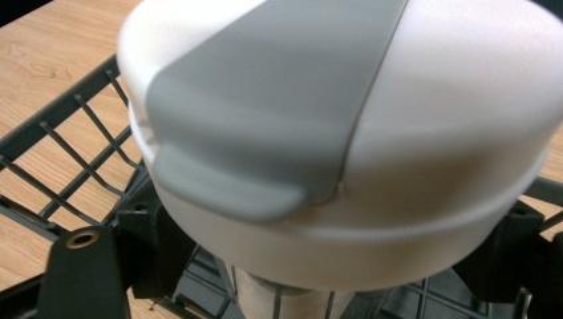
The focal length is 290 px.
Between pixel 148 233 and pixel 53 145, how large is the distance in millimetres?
243

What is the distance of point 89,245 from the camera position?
0.062 m

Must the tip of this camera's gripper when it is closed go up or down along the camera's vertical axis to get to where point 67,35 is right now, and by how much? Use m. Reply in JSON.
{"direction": "up", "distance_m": 0.160}

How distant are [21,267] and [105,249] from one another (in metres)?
0.190

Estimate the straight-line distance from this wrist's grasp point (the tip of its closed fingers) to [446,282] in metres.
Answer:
0.127

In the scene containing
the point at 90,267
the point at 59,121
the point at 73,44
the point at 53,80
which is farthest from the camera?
the point at 73,44

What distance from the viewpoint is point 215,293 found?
0.169 metres

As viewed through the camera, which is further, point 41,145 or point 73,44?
point 73,44

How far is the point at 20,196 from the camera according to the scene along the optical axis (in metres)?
0.219

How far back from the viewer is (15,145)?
119mm

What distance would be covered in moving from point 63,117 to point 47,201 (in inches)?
4.82

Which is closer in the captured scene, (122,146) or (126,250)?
(126,250)

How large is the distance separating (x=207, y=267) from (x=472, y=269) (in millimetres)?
144

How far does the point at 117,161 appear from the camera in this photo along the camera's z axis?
234 mm

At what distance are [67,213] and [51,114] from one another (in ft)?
0.360

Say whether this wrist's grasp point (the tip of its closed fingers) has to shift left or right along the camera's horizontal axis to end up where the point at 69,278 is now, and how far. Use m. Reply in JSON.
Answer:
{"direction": "left", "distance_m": 0.049}

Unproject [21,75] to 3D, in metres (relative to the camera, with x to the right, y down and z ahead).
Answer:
(-0.275, -0.090, 0.304)

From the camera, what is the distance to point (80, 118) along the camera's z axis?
0.865 ft

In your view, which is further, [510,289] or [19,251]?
[19,251]

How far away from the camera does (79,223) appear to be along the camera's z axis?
0.200 meters

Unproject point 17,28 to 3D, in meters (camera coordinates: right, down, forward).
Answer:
(-0.327, -0.164, 0.358)

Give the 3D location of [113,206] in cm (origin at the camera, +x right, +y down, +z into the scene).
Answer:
(-12.3, 3.4, 21.1)

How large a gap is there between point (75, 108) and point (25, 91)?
225mm

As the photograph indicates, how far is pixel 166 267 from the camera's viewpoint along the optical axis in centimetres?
7.5

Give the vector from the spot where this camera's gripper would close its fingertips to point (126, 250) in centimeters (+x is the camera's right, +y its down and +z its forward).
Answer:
(-4.7, 1.4, -4.1)

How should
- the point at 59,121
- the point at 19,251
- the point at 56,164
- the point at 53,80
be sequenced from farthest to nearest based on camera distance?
the point at 53,80 > the point at 56,164 > the point at 19,251 > the point at 59,121

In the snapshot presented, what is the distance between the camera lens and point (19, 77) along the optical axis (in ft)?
0.989
